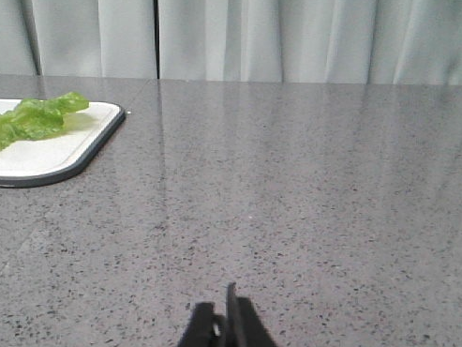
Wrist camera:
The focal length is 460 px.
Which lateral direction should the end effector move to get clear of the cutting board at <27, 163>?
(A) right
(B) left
(A) right
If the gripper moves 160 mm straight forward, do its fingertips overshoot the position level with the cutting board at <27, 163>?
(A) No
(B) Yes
(A) No
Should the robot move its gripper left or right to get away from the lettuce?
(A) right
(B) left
(A) right
